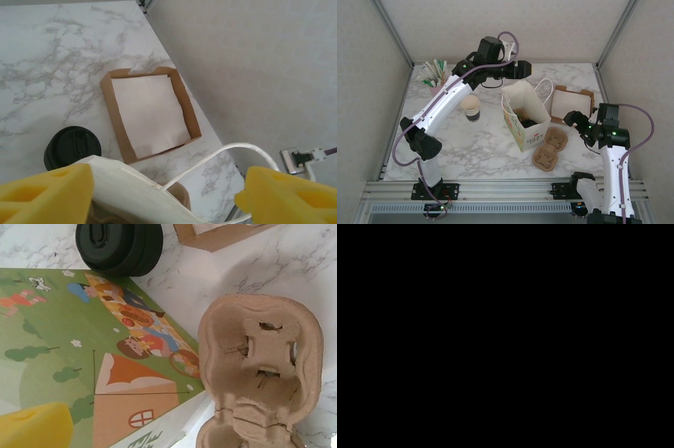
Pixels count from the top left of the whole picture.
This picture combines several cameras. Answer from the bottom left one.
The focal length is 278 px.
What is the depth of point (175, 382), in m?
0.249
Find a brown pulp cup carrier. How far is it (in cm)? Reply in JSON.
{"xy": [258, 357], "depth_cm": 27.0}
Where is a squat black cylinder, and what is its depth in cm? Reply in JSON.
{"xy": [118, 237], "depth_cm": 29.7}
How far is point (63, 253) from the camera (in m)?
0.457
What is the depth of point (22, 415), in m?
0.081
